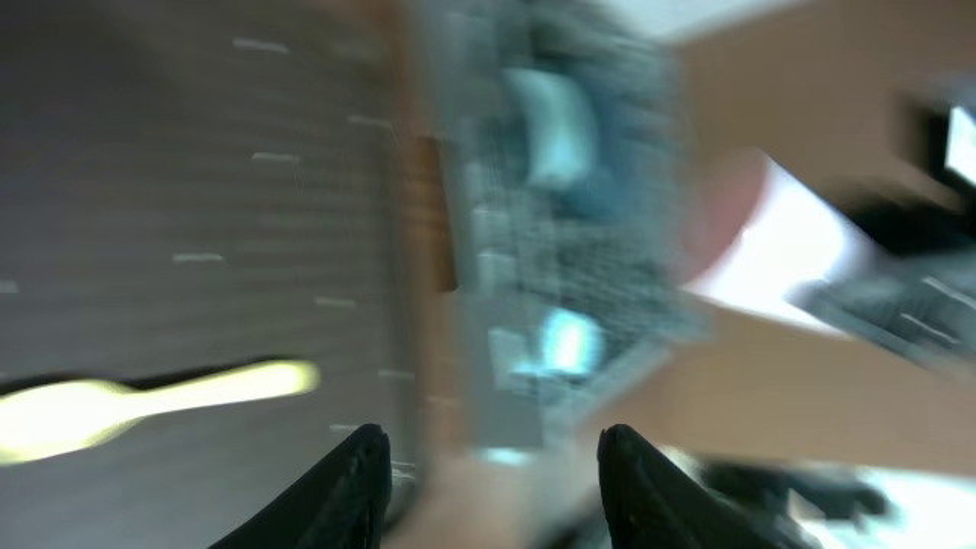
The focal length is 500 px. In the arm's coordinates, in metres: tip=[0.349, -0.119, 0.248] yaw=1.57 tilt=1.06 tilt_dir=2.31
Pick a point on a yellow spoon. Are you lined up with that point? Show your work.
Yellow spoon: at (66, 417)
Where the gripper would land if it went straight down: (89, 391)
Offset right in the image ≈ -0.007 m
Offset up in the image ≈ -0.012 m
Image right, in the arm's axes = (cos(yaw), sin(yaw)) = (cos(1.57), sin(1.57)) = (0.001, 1.000)
Image up, in the arm's axes = (-sin(yaw), cos(yaw)) = (-1.000, 0.001)
Move = offset right × image right + offset up × image up = -0.007 × (0.001, 1.000) + (-0.012) × (-1.000, 0.001) = (0.012, -0.007) m
Target = tip + move = (0.349, -0.119) + (0.012, -0.007) = (0.361, -0.126) m
Distance to move = √(0.012² + (-0.007)²) = 0.014 m
Lined up (within 0.02 m)? 0.014 < 0.02, so yes
